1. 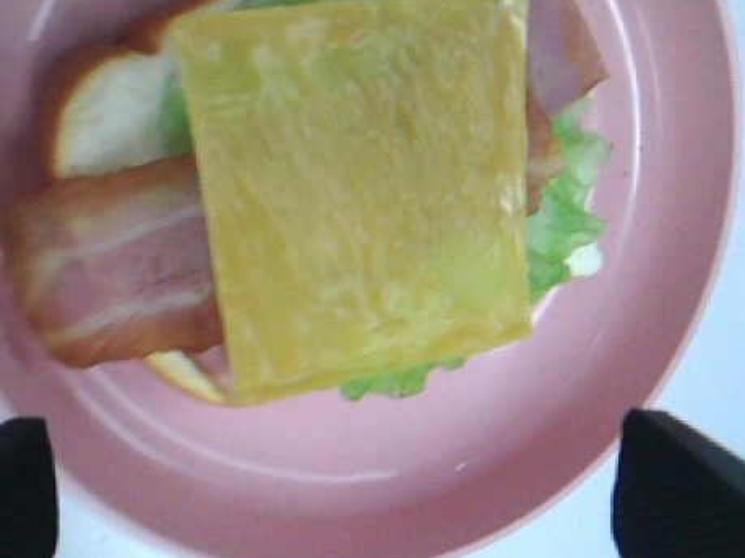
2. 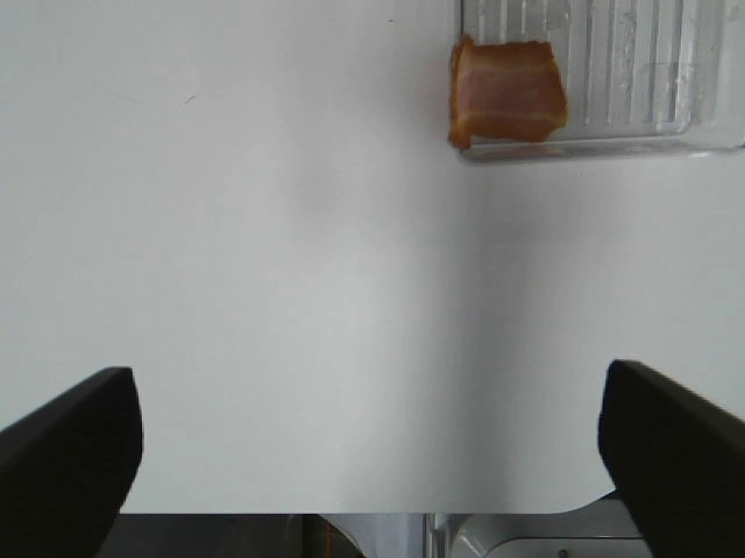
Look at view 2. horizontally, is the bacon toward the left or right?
right

